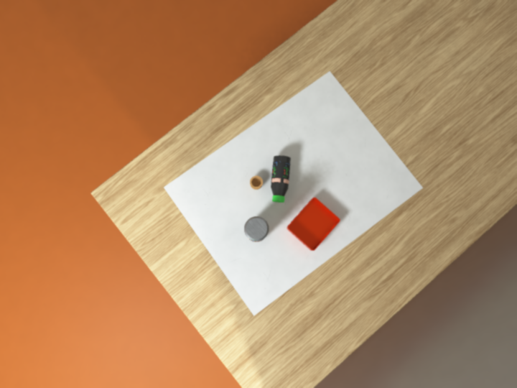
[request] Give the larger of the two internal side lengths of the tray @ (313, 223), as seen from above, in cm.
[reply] 10
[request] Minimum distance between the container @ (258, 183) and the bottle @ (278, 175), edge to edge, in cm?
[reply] 2
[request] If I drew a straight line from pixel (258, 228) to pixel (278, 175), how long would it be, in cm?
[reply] 17
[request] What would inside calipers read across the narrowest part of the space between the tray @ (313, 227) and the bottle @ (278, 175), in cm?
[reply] 4
